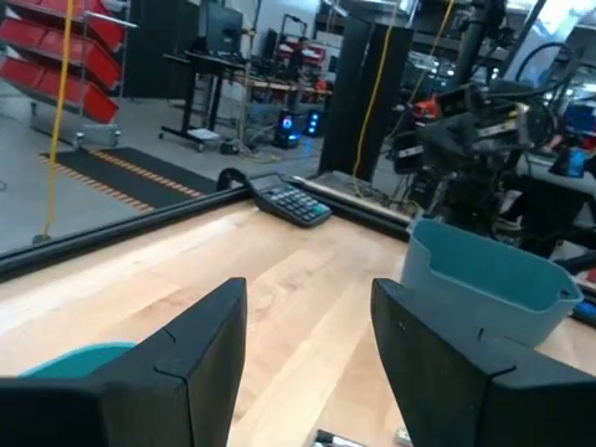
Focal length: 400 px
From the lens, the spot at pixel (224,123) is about 489.9 cm away.
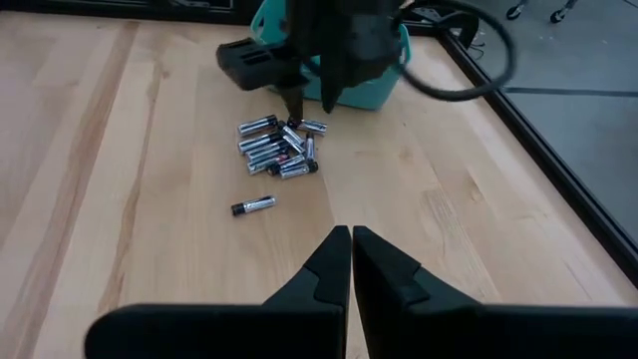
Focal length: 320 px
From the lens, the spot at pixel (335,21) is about 25.9 cm away.
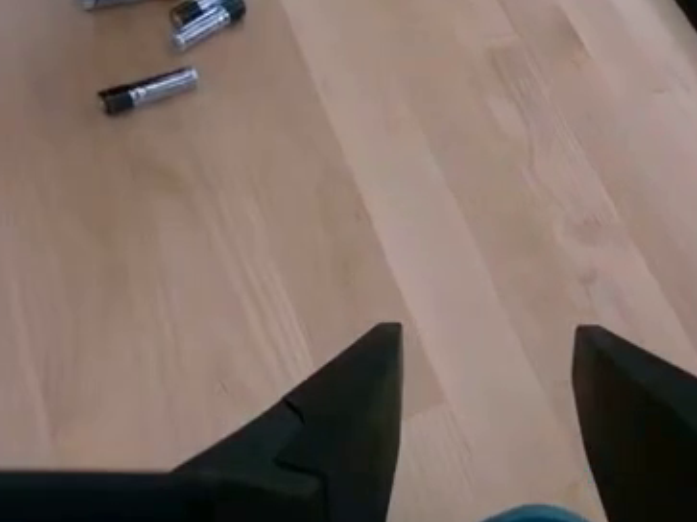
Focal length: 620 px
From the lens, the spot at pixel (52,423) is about 23.0 cm away.
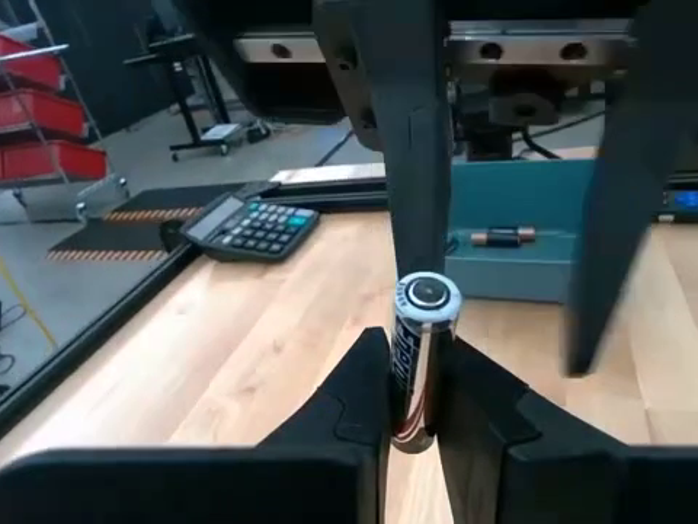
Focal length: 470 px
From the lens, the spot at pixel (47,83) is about 334.3 cm away.
